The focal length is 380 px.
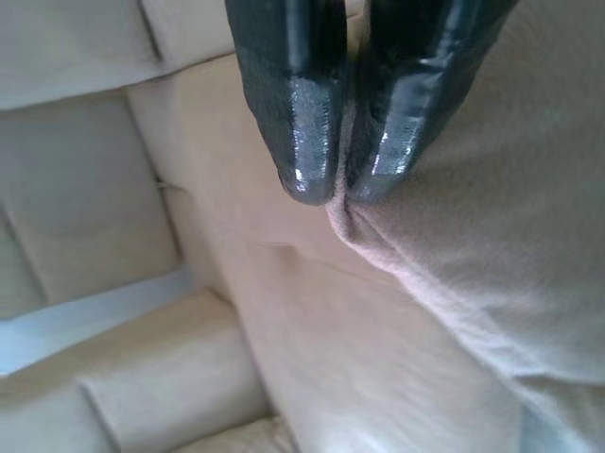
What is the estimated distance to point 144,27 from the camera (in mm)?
714

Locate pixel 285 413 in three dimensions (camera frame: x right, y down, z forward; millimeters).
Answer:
(-40, 445, 902)

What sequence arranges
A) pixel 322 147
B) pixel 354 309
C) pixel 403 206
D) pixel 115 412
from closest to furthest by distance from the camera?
pixel 322 147
pixel 403 206
pixel 354 309
pixel 115 412

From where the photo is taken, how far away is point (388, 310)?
17.09 inches

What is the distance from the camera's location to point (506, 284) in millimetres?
111

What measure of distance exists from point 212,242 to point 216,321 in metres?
0.20

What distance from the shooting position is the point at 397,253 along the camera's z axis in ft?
0.35

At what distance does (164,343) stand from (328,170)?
922 mm

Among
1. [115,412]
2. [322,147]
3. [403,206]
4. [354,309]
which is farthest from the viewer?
[115,412]

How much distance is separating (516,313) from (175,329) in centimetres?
89.7

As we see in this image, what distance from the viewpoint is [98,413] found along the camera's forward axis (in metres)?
0.89

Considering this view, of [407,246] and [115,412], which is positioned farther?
[115,412]

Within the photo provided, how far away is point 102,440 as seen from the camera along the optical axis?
912 mm

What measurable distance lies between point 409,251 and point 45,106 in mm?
1087

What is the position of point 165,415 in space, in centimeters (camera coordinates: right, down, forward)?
(-33.5, 46.0, 92.1)

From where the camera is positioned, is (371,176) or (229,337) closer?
(371,176)

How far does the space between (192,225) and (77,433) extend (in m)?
0.56

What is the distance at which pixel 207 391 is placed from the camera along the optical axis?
3.060ft

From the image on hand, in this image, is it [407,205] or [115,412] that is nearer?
[407,205]

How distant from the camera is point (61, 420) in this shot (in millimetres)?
866

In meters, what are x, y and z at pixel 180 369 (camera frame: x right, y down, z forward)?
(-0.292, 0.336, 0.897)

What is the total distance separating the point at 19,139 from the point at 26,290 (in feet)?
1.34

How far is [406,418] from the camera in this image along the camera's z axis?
0.50 metres
